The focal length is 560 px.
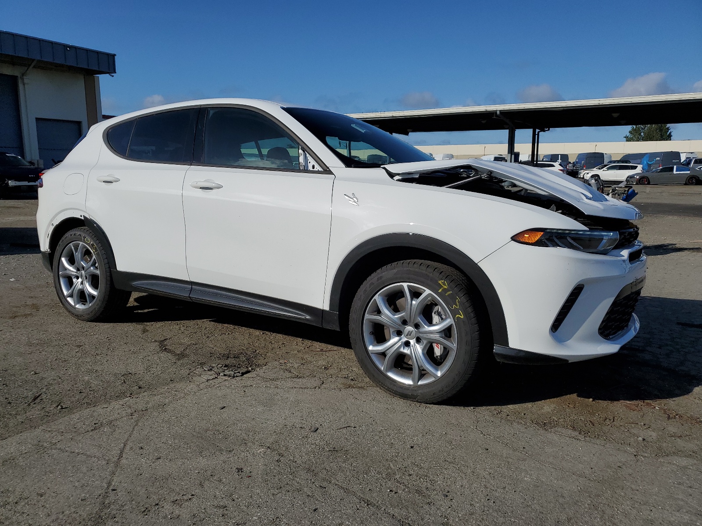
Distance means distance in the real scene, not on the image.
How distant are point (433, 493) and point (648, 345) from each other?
268 centimetres

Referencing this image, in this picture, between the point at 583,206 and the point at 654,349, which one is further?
the point at 654,349

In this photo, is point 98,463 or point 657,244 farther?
point 657,244

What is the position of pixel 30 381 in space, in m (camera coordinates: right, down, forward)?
(-1.93, 0.71, 3.35)

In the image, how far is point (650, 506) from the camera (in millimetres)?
2188

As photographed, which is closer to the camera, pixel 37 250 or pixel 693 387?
pixel 693 387

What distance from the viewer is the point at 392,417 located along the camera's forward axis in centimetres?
292

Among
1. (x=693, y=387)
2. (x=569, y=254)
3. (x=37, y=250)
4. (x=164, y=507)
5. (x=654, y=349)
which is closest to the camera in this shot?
(x=164, y=507)

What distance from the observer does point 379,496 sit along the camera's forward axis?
2225 millimetres

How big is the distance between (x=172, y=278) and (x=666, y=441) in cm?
321

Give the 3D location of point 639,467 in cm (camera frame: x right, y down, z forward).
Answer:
(129, 92, 248)

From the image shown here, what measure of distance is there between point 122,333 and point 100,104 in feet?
97.6

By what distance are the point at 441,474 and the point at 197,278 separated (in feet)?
7.29

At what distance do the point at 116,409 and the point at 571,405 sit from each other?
8.20 ft

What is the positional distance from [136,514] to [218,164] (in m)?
2.40

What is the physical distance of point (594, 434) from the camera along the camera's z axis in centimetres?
279

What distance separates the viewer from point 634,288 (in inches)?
122

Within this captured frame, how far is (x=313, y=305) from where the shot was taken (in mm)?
3412

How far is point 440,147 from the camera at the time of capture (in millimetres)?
78688

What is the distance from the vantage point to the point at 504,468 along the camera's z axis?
8.05ft

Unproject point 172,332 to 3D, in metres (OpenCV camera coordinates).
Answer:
(-1.42, 0.55, 4.40)

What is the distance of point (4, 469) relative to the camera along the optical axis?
2371mm

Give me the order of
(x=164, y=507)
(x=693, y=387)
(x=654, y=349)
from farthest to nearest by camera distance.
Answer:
(x=654, y=349)
(x=693, y=387)
(x=164, y=507)
